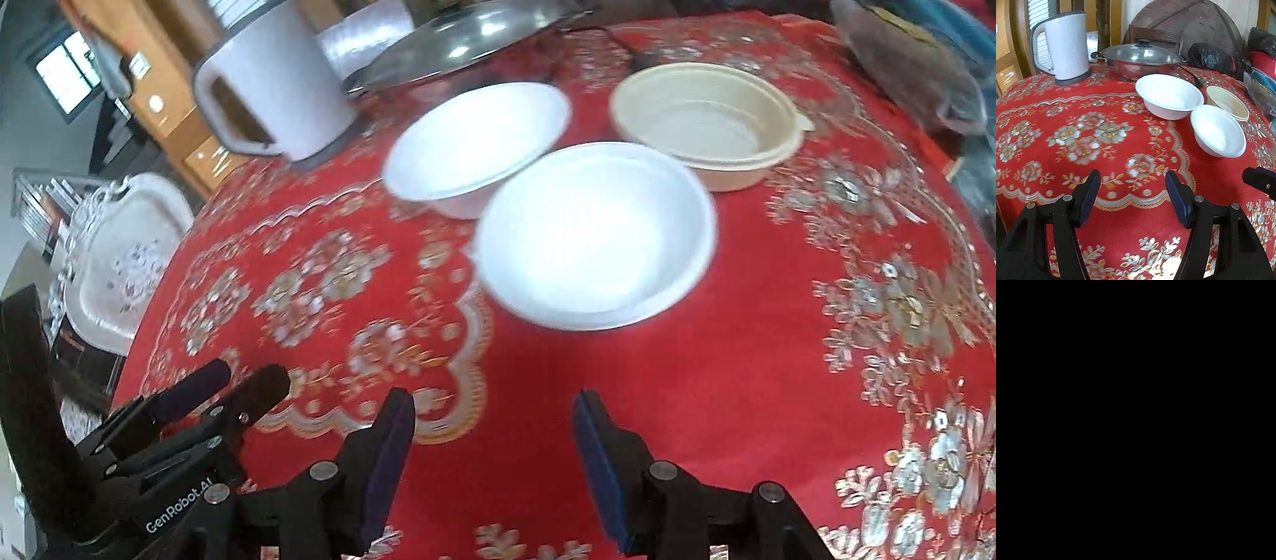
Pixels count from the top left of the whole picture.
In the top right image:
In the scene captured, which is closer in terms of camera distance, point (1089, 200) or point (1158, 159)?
point (1089, 200)

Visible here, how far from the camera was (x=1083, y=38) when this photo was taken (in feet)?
0.967

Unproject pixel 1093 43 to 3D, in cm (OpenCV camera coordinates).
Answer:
(-28.0, -65.7, 69.4)

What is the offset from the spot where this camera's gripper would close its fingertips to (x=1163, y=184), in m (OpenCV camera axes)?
(0.046, 0.032, 0.061)

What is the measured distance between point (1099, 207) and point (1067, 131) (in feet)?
0.533

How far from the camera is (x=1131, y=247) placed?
131 millimetres

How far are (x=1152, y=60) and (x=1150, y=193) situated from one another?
0.453m

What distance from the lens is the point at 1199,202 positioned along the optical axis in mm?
71

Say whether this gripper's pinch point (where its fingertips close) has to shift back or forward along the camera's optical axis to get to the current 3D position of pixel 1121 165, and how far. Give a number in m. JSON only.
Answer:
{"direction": "forward", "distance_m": 0.077}

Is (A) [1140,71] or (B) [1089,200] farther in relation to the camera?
(A) [1140,71]

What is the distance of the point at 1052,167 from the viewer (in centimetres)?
19.1

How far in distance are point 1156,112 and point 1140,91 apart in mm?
54

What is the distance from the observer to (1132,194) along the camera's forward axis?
0.587ft

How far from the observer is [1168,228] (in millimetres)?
149

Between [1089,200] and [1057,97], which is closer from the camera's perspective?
[1089,200]

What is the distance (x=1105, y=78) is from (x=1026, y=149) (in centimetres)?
31.6

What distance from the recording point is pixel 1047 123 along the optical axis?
0.253 metres

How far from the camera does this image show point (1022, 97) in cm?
32.9

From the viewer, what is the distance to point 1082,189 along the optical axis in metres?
0.083

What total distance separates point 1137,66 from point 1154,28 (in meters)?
0.754

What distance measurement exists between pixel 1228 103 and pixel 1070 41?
51.2cm

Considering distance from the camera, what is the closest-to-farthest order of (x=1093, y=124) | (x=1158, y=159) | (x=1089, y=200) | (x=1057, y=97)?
(x=1089, y=200), (x=1158, y=159), (x=1093, y=124), (x=1057, y=97)

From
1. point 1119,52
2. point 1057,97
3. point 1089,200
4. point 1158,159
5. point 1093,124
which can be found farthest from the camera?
point 1119,52

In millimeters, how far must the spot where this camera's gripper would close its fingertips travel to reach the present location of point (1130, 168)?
75

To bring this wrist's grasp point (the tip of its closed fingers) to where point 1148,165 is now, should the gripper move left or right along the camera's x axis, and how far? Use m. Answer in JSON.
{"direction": "right", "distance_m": 0.023}

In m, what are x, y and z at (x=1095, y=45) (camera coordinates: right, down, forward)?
(-0.272, -0.646, 0.706)

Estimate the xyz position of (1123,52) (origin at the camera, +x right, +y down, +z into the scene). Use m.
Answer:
(-0.045, -0.318, 0.411)
